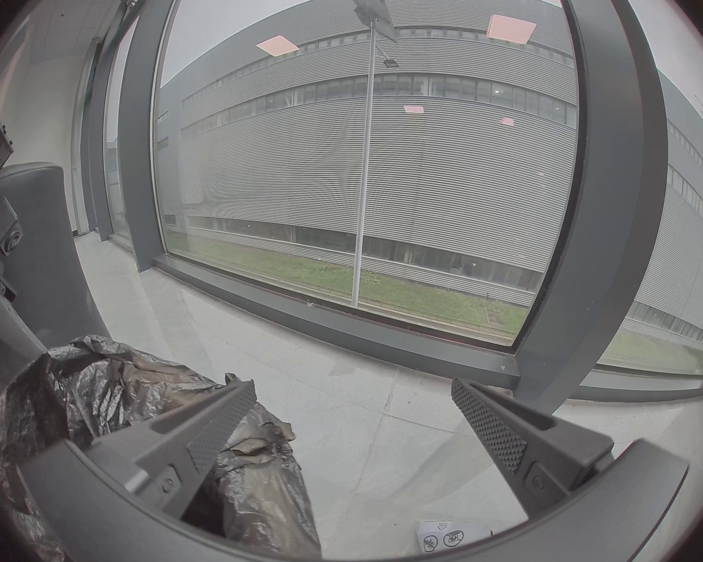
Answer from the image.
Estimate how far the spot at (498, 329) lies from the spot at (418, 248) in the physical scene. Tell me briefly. Best guess: 24.6 centimetres.
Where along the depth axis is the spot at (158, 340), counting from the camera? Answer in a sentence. Its depth is about 40.5 centimetres.
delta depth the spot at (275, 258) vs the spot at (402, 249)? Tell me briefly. Roughly 13.8 centimetres farther from the camera.
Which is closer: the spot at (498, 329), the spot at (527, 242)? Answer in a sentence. The spot at (527, 242) is closest.
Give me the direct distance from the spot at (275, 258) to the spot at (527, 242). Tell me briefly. ~58.4 centimetres
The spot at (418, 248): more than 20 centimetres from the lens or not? Yes
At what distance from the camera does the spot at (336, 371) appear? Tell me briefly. Roughly 39.8 centimetres.
